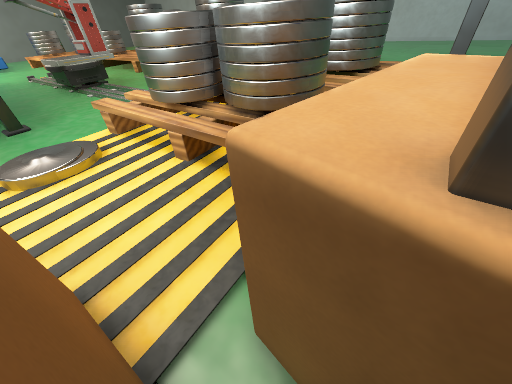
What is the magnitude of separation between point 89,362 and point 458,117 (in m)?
0.377

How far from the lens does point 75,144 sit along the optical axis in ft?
3.330

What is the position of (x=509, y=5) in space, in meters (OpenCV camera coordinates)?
(3.565, -2.623, 3.110)

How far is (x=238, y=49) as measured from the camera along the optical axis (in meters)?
0.739

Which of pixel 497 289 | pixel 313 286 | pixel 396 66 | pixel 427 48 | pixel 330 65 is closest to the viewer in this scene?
pixel 497 289

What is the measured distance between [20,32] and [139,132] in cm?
691.9

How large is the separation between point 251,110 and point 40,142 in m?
1.201

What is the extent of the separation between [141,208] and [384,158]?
0.736m

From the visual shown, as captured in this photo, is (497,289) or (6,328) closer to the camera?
(497,289)

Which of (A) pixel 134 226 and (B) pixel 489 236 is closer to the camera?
(B) pixel 489 236

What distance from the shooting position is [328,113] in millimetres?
183

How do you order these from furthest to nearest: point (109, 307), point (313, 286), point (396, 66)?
point (109, 307) > point (396, 66) > point (313, 286)

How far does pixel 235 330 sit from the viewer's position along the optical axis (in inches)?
16.61

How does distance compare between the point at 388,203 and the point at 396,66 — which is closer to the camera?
the point at 388,203

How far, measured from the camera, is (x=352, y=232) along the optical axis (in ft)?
0.386

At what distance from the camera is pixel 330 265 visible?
0.145 meters

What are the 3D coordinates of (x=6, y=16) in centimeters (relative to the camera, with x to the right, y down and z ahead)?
(-542.2, -381.4, 480.6)

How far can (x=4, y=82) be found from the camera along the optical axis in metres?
2.893

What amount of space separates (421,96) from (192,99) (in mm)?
940

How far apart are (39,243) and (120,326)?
39.8 cm

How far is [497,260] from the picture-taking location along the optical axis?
7.7 cm

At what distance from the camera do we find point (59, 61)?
6.222 ft

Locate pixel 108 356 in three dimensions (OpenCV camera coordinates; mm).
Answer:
(-197, 220, 296)
